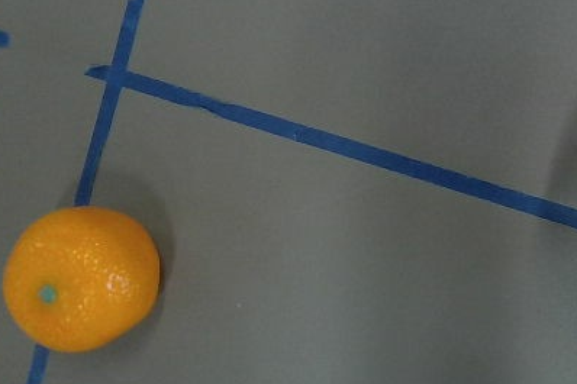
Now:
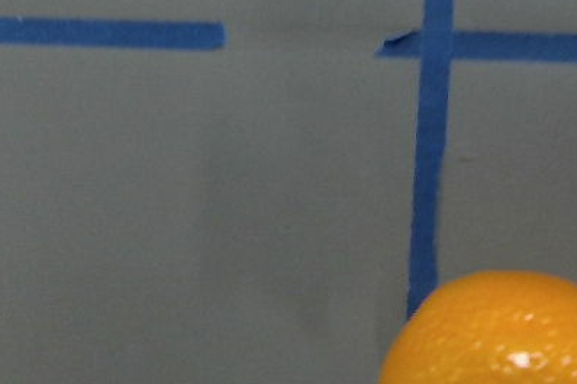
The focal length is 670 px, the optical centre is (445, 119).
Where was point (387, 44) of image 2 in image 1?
[91, 69]
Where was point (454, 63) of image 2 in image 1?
[123, 89]
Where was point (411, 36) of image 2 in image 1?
[104, 68]
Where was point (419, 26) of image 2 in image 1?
[109, 63]
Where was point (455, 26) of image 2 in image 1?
[128, 68]
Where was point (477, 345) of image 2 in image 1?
[51, 239]
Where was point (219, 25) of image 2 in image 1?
[7, 34]
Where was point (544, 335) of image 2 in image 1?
[84, 243]
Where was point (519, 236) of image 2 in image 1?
[133, 192]
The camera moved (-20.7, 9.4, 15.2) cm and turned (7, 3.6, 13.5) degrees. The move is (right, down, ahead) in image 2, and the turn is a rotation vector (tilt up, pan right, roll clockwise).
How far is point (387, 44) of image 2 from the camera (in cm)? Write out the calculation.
Match in image 1: (91, 69)
Lens distortion: small
With the camera's turn undone = (91, 69) rotated by (-7, -3.6, -13.5) degrees = (41, 243)
Shift in x = 41 − 387 = -346 px
Pixels from centre = 41 − 445 = -404 px
Depth = (focal length × move right − pixels from centre × move ahead) / shift = (670 × (-20.7) − (-404) × 15.2) / (-346) = (-13869 − (-6140.8)) / (-346) = -7728.2 / (-346) = 22.3 cm
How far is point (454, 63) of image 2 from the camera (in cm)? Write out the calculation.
Match in image 1: (123, 89)
Lens distortion: small
With the camera's turn undone = (123, 89) rotated by (-7, -3.6, -13.5) degrees = (78, 255)
Shift in x = 78 − 454 = -376 px
Pixels from centre = 78 − 445 = -367 px
Depth = (focal length × move right − pixels from centre × move ahead) / shift = (670 × (-20.7) − (-367) × 15.2) / (-376) = (-13869 − (-5578.4)) / (-376) = -8290.6 / (-376) = 22.0 cm
